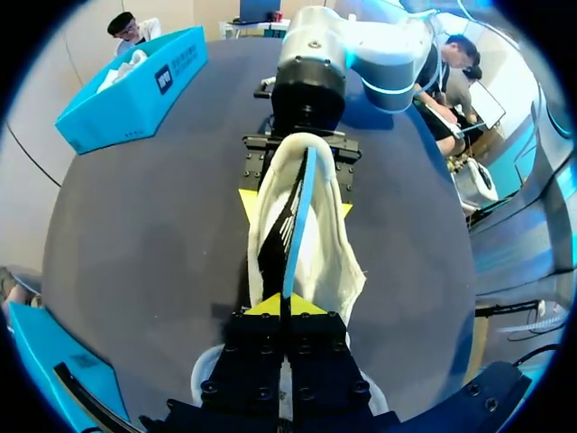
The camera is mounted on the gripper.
Tell me the distance between point (371,319) and point (260,76). Use centimeters.
52.9cm.
Tell me the distance between point (201,228) and point (344,194). Use centimeters.
17.3cm.
Tell me the distance between point (375,195) and point (349,240). Use centimeters.
8.8cm.
